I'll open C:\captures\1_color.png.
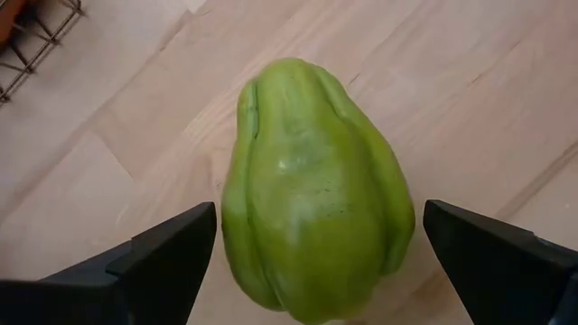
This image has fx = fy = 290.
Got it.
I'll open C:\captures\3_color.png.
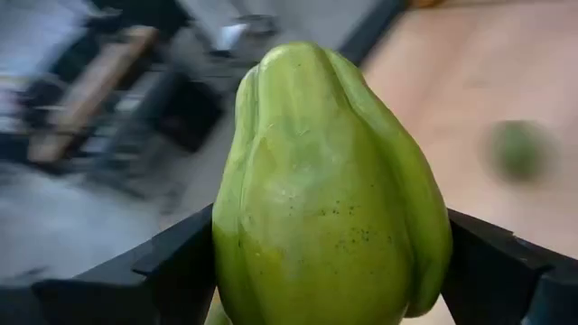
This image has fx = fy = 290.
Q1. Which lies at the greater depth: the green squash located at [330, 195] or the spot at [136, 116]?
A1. The spot at [136, 116]

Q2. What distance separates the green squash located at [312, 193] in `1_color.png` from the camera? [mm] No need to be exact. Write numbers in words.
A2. Eighty-nine millimetres

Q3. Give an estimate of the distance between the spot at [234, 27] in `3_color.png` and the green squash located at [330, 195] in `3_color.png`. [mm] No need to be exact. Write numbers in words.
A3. Three thousand two hundred twenty-two millimetres

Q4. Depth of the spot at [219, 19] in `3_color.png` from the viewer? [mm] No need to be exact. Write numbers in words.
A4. Three thousand sixteen millimetres

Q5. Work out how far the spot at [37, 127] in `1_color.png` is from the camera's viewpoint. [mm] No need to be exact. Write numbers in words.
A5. One hundred seventy-eight millimetres

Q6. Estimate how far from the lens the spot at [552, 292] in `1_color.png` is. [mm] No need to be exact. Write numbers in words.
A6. Fifty-eight millimetres

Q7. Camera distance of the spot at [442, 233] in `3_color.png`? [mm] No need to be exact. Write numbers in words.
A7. Seventy-three millimetres

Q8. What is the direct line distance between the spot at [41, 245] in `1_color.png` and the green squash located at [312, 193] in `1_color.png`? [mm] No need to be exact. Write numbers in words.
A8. One hundred seventy-eight millimetres

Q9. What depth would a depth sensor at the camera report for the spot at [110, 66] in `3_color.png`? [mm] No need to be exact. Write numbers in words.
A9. Two thousand two hundred seventy-seven millimetres

